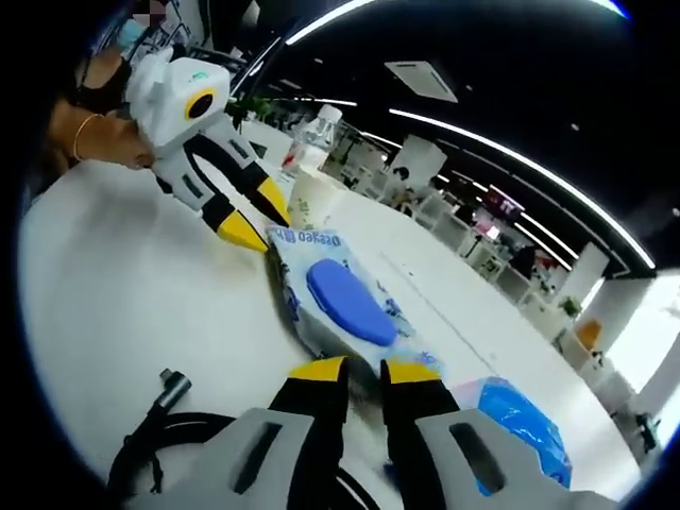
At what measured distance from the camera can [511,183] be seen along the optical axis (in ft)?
13.692

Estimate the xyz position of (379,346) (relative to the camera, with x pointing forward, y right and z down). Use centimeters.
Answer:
(17.5, 1.5, 7.2)

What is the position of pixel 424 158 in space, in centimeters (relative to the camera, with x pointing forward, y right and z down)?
(463.2, 142.8, -224.3)

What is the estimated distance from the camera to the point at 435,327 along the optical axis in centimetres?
27.7

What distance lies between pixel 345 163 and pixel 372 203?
460.5cm

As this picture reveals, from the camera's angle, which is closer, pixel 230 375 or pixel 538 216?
pixel 230 375

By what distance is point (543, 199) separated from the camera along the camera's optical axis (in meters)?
3.837

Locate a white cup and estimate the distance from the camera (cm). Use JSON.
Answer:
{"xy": [304, 202], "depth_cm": 26.1}

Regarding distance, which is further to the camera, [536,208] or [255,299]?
[536,208]

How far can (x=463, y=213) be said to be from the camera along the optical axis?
2.374 meters

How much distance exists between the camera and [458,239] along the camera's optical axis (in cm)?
233.5

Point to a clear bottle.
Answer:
(313, 138)

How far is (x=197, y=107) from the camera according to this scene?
101 mm

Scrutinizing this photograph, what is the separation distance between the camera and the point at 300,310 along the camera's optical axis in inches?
5.99

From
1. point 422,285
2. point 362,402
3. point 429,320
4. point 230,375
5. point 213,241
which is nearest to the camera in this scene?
point 230,375

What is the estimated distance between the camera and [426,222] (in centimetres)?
280.7

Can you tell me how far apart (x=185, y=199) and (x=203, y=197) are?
16 millimetres

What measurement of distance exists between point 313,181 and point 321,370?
0.705 feet

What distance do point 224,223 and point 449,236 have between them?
2.531 meters
